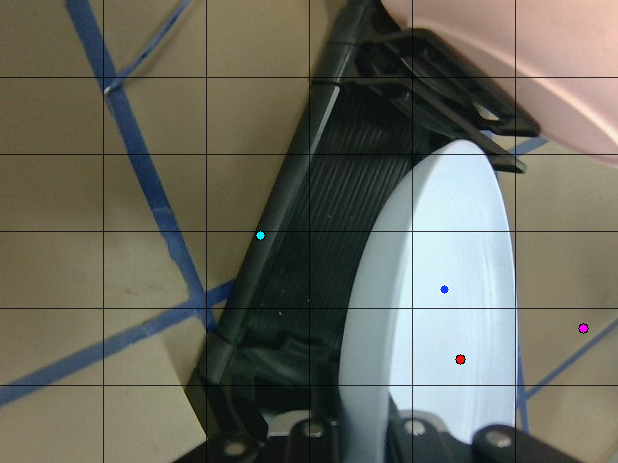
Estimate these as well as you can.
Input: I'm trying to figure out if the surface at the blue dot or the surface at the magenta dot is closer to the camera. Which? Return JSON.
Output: {"result": "surface at the blue dot"}
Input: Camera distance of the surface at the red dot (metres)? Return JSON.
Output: {"result_m": 0.226}
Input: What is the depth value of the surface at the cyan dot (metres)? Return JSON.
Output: {"result_m": 0.249}
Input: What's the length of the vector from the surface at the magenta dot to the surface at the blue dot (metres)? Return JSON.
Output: {"result_m": 0.353}
